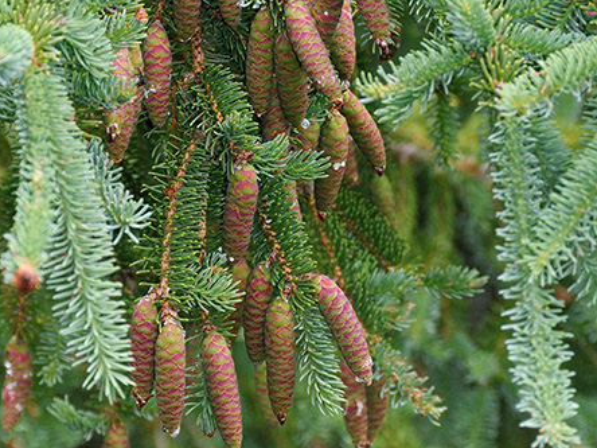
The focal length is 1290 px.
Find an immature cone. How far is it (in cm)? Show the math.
Location: (280, 357)
Opposite edges: (279, 297), (281, 423)
Size in the image = √((281 - 279)² + (423 - 297)²) = 126 px
Real size ≈ 4.5 cm
Depth = focal length × real size / size in the image = 1290 × 4.5 / 126 = 46.1 cm
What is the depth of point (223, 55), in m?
0.506
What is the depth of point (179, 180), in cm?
47.9
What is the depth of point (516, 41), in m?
0.453
